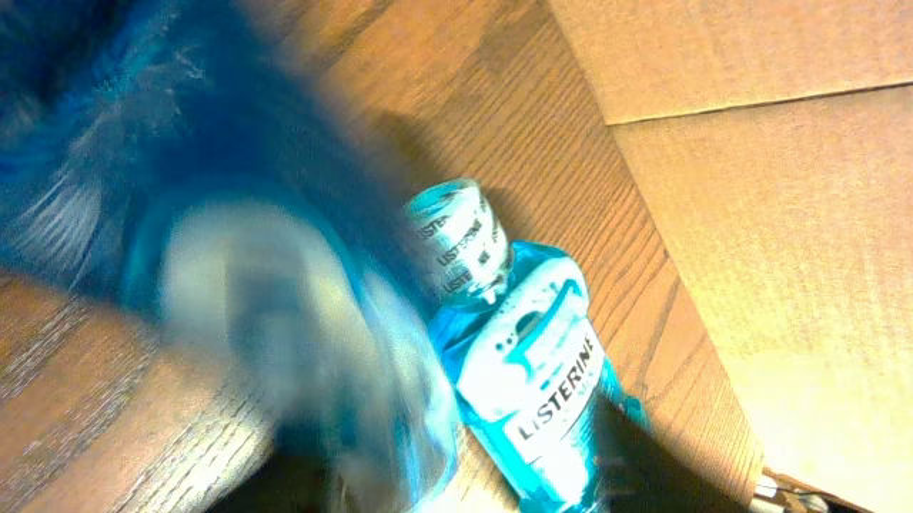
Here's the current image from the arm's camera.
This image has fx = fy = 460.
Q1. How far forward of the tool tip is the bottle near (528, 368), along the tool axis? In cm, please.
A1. 5.7

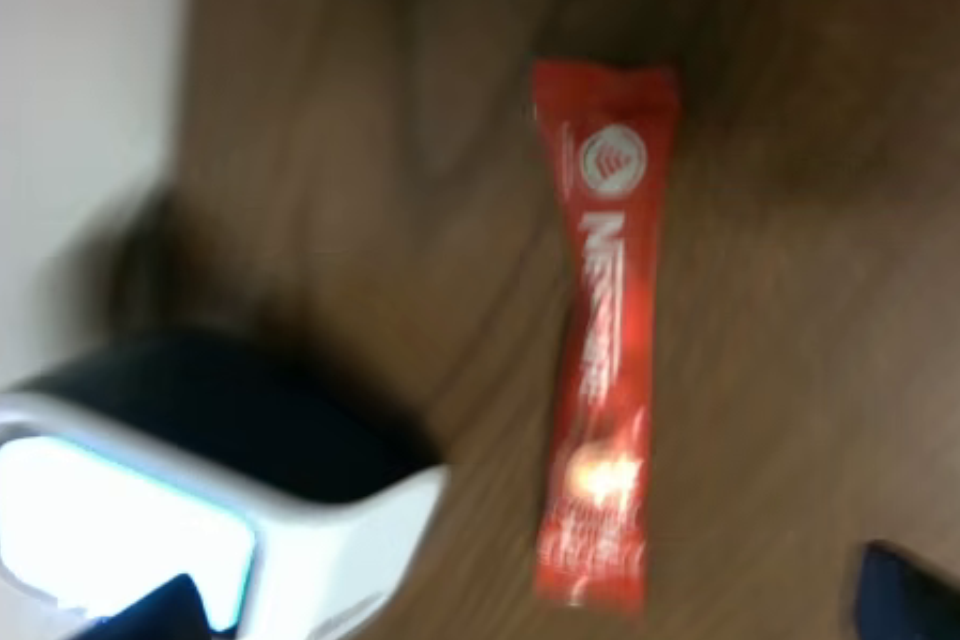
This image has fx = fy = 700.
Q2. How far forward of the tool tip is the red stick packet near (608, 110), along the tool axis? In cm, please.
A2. 9.9

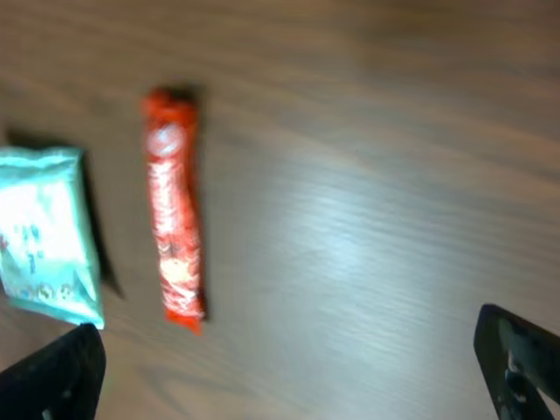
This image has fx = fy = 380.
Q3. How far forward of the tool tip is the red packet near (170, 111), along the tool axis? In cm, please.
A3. 12.2

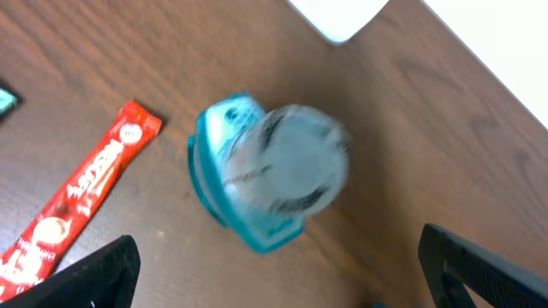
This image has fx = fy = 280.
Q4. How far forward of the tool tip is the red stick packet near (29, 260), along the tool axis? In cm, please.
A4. 6.3

